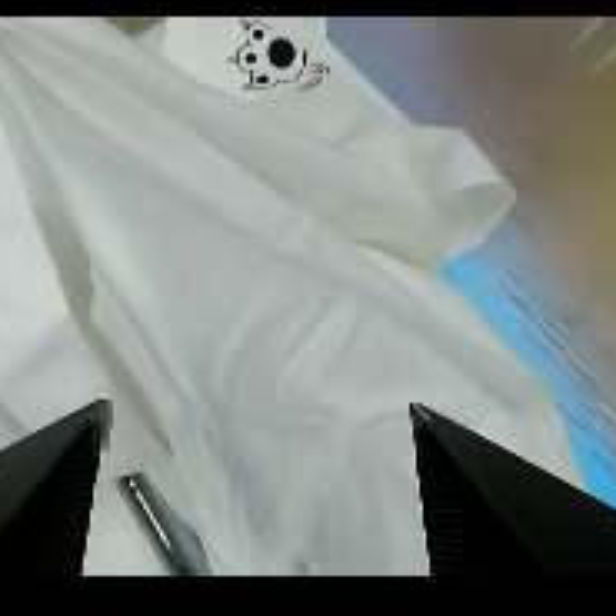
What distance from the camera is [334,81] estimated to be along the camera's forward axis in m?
0.49

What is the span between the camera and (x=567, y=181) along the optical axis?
0.42m

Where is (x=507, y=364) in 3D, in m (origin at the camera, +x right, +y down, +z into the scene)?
(0.101, 0.029, 0.393)

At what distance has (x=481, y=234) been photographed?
421mm

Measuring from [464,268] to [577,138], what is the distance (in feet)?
0.30

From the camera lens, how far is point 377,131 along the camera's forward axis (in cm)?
46.5

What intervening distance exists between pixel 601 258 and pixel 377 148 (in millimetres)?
141

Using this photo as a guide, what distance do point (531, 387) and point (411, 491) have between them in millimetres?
79

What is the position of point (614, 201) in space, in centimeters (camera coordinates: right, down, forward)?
(15.5, -5.4, 40.4)

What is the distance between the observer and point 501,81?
452 millimetres

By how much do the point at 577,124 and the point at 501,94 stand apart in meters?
0.05

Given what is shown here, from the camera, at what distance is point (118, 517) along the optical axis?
1.411ft

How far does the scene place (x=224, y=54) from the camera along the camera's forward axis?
1.713 ft

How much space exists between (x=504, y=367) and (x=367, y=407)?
0.234ft

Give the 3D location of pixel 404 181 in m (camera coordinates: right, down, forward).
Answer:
(0.055, -0.072, 0.442)

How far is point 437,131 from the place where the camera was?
450 mm

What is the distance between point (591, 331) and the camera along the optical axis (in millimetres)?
387

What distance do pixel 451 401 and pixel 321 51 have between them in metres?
0.24

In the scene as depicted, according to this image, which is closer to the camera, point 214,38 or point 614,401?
point 614,401
